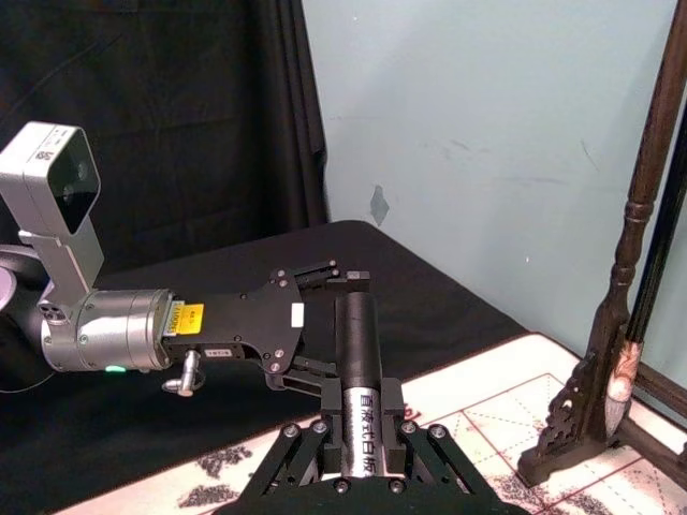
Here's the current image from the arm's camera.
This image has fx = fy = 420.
The spot at pixel (214, 279) is at a depth of 65.0 cm.
The distance from the camera to the spot at pixel (261, 435) comes out to 37.0 cm.
The spot at pixel (381, 491) appears at a camera distance of 10.8 cm.
The distance between the lens and the spot at pixel (189, 174) is 85.6 cm.
